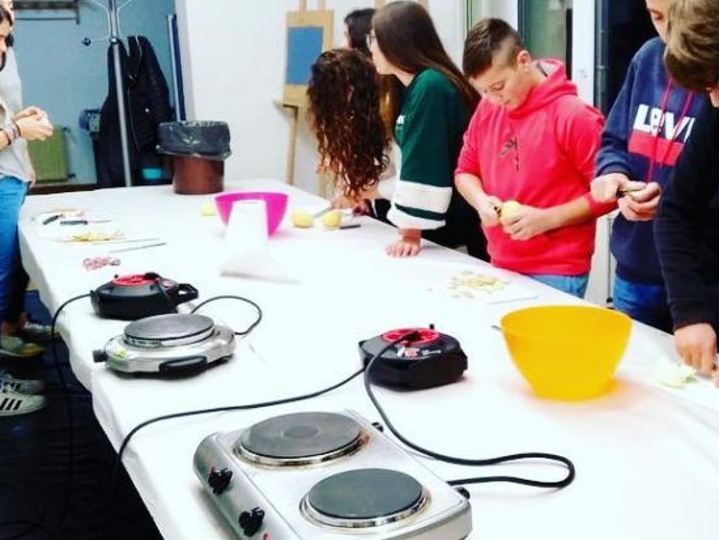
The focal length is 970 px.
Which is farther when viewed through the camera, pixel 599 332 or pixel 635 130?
pixel 635 130

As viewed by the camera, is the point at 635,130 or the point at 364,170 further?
the point at 364,170

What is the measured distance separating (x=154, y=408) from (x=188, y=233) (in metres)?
1.51

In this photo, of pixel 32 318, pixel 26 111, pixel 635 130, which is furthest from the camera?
pixel 32 318

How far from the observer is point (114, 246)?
2.82 metres

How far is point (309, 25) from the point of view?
5.40m

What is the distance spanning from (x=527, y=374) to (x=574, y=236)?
0.91 m

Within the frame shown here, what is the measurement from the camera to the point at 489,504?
1148mm

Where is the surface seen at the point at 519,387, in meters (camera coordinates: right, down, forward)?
(0.26, 0.19, 1.54)

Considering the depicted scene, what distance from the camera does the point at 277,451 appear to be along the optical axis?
1.15 meters

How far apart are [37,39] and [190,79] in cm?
372

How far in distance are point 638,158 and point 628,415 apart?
0.99 meters

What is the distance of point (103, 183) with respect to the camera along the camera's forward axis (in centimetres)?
696

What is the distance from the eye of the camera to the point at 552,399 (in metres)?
1.48

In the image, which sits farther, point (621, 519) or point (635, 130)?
point (635, 130)

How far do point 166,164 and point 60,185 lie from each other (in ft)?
10.9

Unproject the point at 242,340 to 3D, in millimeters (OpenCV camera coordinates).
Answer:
(-217, 133, 1861)

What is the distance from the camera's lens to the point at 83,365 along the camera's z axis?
5.88ft

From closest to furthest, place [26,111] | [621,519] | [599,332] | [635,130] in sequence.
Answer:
[621,519] → [599,332] → [635,130] → [26,111]

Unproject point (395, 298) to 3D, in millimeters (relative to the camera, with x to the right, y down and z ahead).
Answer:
(80, 63, 2131)

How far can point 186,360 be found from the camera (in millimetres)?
1645

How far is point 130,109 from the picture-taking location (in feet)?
20.4

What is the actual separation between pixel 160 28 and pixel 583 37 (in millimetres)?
5732
